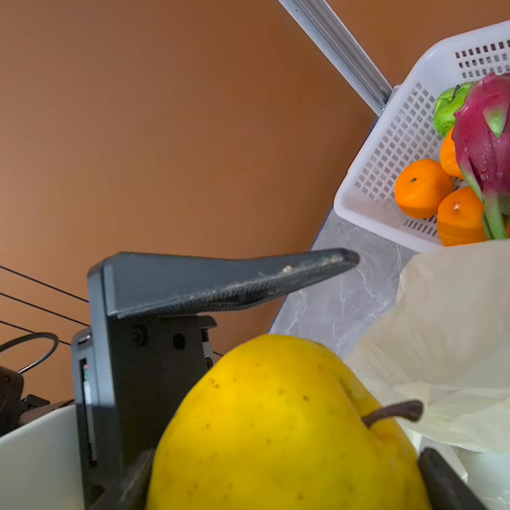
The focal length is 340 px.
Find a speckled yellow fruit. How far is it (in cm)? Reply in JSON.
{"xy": [289, 498], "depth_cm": 6.7}
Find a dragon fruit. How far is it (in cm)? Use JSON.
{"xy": [504, 131], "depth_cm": 32.2}
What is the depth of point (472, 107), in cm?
34.8
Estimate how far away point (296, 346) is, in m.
0.089
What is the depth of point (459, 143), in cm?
36.0
